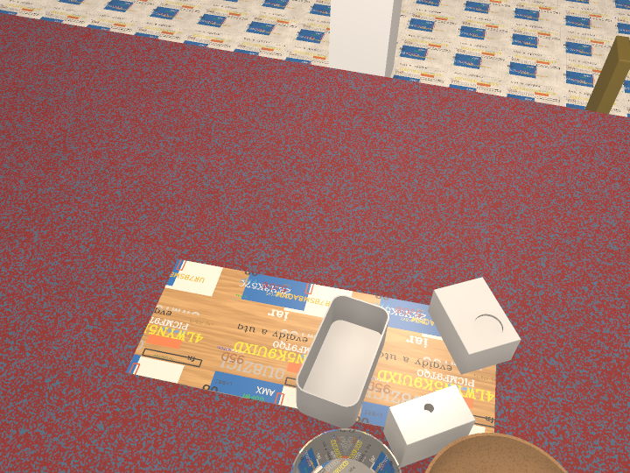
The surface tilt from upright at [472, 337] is 90 degrees.
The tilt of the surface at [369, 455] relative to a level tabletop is 68 degrees.
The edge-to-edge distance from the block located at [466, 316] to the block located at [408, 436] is 6 centimetres.
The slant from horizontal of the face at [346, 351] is 0 degrees.
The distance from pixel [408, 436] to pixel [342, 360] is 17 centimetres.
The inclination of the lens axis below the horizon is 49 degrees.
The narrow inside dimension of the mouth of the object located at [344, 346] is 8 centimetres.
